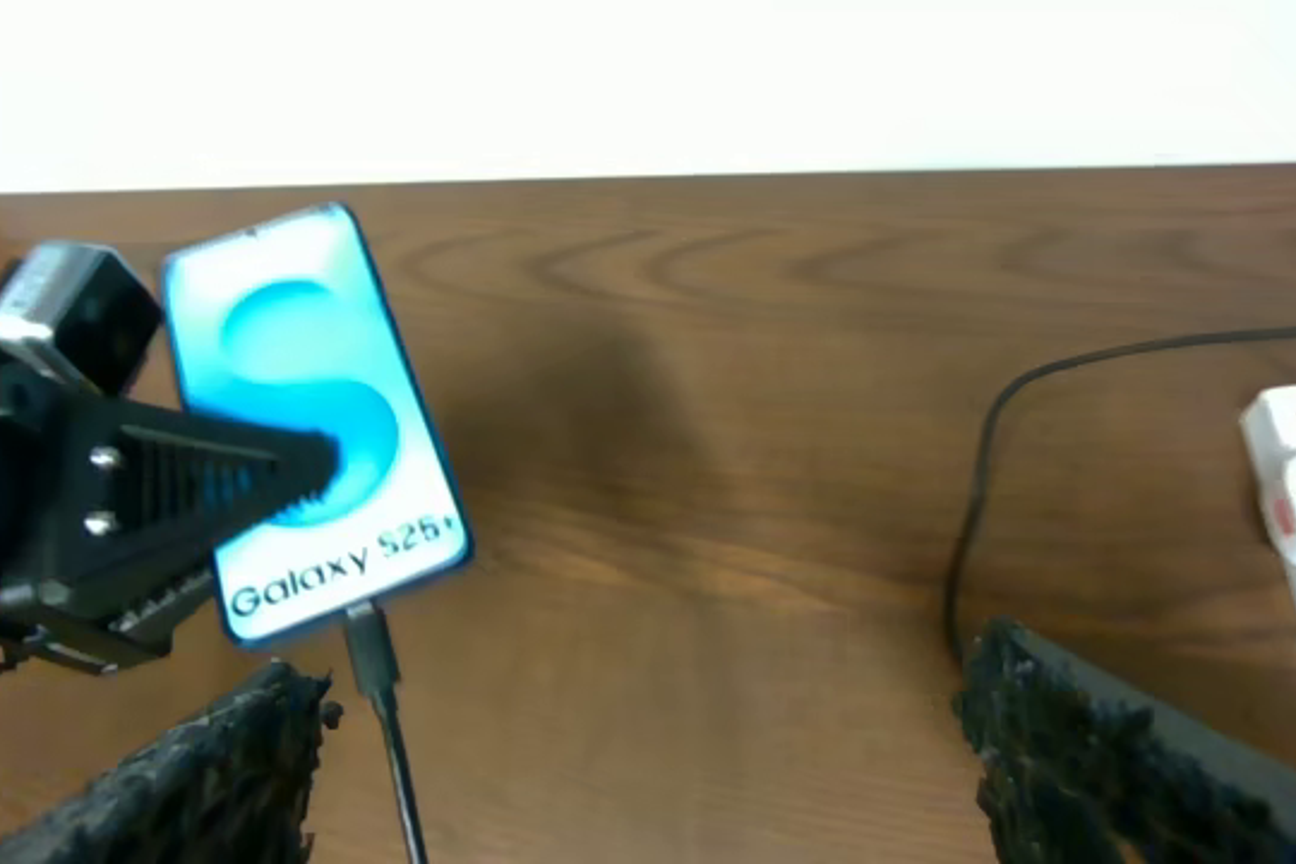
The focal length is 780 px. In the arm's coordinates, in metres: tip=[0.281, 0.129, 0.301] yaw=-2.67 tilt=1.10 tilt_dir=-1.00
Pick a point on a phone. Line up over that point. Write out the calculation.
Phone: pixel (284, 332)
Spot straight below the gripper: below the image
Offset right in the image ≈ -0.129 m
Offset up in the image ≈ 0.160 m
Image right, in the arm's axes = (cos(yaw), sin(yaw)) = (cos(-2.67), sin(-2.67)) = (-0.891, -0.454)
Image up, in the arm's axes = (-sin(yaw), cos(yaw)) = (0.454, -0.891)
Move = offset right · image right + offset up · image up = -0.129 · (-0.891, -0.454) + 0.160 · (0.454, -0.891) = (0.188, -0.084) m
New position = tip + move = (0.281, 0.129) + (0.188, -0.084) = (0.469, 0.045) m
Length of the move = √(0.188² + (-0.084)²) = 0.206 m
Lined up already (within 0.02 m)? 0.206 ≥ 0.02, so no
